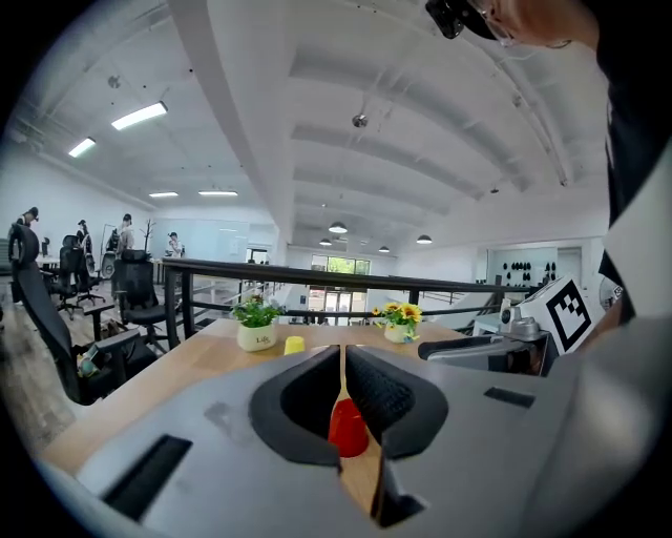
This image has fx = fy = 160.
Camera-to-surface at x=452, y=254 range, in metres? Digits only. 5.18
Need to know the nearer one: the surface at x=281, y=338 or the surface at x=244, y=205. surface at x=281, y=338
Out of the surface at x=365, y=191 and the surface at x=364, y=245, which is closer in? surface at x=365, y=191
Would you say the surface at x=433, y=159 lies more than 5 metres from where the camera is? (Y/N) N.
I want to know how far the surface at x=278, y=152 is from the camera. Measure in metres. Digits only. 2.25
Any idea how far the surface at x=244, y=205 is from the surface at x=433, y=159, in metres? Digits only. 5.47
